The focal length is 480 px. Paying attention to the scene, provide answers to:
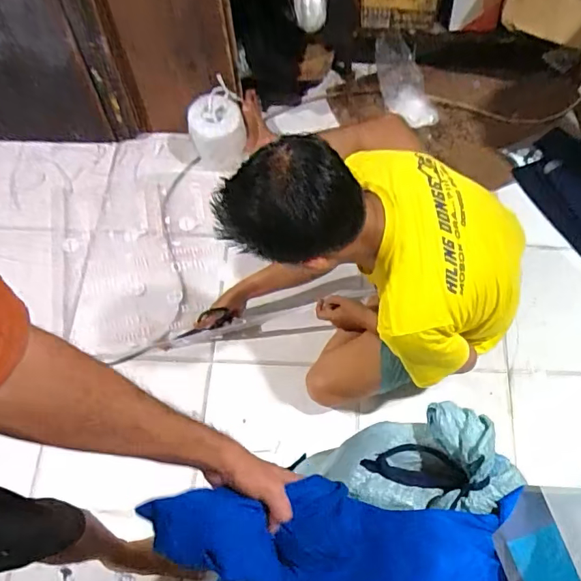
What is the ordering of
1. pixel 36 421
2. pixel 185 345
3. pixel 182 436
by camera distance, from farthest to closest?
pixel 185 345, pixel 182 436, pixel 36 421

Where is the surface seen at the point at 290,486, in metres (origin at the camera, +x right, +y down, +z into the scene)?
(0.001, 0.232, 0.533)

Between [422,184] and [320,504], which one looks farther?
[422,184]

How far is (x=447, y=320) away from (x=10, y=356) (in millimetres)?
678

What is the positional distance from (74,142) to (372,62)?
103.2 centimetres

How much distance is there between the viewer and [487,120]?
1710 mm

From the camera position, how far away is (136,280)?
1503mm

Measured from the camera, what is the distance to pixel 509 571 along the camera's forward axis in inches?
19.13

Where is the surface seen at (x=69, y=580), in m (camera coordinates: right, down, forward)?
(-0.515, 0.690, 1.094)

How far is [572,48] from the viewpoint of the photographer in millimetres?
1682

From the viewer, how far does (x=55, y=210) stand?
5.522 feet

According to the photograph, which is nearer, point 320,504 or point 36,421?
point 36,421

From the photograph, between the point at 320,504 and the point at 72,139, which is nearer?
the point at 320,504

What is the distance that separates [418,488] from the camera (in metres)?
0.611

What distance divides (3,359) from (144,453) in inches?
6.26

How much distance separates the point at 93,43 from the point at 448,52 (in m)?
1.091

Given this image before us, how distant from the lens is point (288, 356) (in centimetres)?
132.5

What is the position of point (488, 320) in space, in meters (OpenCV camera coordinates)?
(0.437, 0.075, 1.021)

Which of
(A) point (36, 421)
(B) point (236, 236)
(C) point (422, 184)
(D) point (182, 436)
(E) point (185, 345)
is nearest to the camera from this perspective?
(A) point (36, 421)

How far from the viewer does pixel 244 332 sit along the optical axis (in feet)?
4.442

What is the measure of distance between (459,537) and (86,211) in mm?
1495

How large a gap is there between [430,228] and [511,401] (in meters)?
0.638

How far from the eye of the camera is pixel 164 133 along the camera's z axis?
174.8cm
